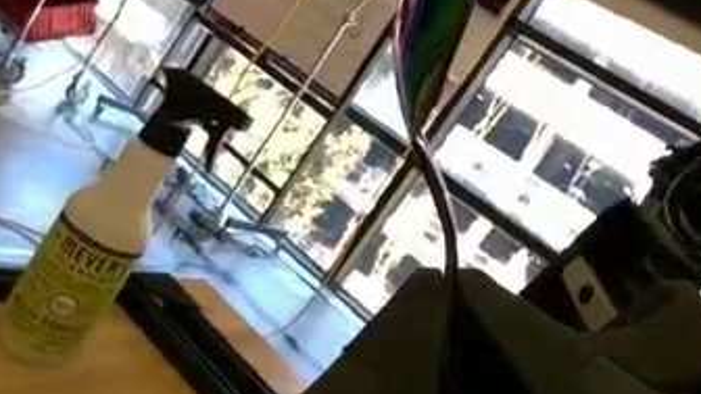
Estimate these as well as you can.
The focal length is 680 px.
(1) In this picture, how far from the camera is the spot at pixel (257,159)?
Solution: 11.5 feet
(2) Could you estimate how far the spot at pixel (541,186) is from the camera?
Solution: 10.3 feet
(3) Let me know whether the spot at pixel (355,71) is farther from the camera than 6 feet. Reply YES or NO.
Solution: YES
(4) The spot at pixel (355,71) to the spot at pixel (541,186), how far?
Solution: 3.5 feet
